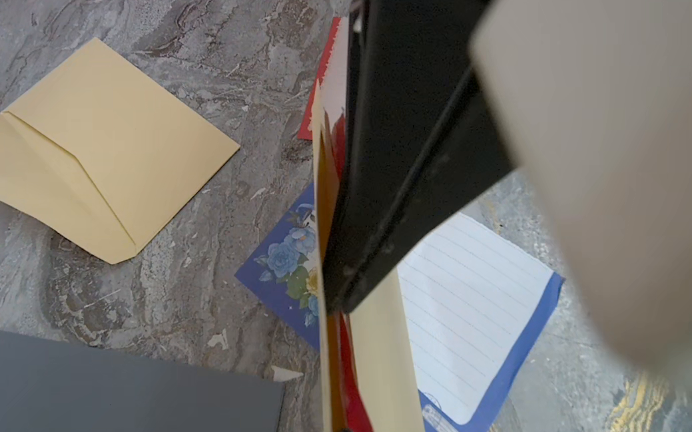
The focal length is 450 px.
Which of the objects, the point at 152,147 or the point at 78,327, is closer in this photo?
the point at 78,327

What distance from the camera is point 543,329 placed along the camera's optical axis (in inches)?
10.49

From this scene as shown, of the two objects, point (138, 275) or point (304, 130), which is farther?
point (304, 130)

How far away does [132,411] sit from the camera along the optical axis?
0.277 meters

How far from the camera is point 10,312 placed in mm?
316

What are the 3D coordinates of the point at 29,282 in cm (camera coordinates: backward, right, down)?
(-32.5, -23.1, 4.5)

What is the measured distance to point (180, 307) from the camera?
0.989 ft

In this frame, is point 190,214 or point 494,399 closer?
point 494,399

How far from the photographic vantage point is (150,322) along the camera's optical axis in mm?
300

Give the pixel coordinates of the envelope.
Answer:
(405, 413)

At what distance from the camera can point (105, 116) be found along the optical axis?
381 mm

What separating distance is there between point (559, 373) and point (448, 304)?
68 millimetres

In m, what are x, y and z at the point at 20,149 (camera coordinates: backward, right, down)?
(-0.369, -0.274, -0.053)

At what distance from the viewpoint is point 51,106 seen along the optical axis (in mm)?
394

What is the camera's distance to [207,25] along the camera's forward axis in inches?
16.33

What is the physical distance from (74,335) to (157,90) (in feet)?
0.650

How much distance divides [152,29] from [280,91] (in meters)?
0.160

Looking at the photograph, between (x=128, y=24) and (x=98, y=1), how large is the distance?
5.8 cm
